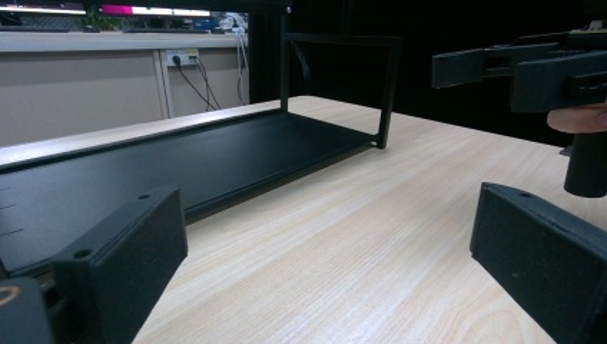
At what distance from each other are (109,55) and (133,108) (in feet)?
0.826

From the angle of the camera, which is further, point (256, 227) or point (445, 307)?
point (256, 227)

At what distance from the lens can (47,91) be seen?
127.8 centimetres

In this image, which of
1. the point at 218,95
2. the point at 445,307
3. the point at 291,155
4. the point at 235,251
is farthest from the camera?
the point at 218,95

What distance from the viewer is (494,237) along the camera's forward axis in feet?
0.287

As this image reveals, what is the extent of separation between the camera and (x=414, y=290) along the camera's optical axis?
195mm

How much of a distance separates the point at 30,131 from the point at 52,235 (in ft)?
4.685

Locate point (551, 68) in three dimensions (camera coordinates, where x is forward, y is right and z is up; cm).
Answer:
(17.2, 14.0, 5.8)

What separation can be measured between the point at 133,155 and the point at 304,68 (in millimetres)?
1239

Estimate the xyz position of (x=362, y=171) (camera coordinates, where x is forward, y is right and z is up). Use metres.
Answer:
(0.363, 0.072, 0.000)

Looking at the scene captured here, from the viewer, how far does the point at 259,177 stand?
1.054ft

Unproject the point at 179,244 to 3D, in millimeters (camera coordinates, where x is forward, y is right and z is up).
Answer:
(91, -36, -21)

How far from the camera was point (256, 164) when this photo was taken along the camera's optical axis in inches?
13.87

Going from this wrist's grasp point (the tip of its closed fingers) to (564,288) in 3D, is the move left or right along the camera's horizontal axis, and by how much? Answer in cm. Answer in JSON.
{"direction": "right", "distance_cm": 4.7}

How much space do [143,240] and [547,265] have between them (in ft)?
0.308

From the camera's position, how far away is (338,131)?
0.467m

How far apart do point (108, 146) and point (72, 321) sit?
0.383m

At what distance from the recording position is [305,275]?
0.203 metres

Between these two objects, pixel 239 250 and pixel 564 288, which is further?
pixel 239 250

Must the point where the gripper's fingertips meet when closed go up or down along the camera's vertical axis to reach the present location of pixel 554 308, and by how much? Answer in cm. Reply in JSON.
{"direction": "down", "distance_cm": 2.5}

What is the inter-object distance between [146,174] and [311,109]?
0.387 metres

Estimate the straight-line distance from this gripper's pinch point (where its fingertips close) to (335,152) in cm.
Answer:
27.5

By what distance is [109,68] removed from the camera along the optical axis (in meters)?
1.398

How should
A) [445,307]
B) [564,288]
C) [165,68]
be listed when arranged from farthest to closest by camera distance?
1. [165,68]
2. [445,307]
3. [564,288]

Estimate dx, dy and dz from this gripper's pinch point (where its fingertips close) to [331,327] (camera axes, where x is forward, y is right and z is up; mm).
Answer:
(55, 5, -78)

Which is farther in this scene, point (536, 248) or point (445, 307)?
point (445, 307)

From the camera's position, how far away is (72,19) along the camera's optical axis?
1.613 metres
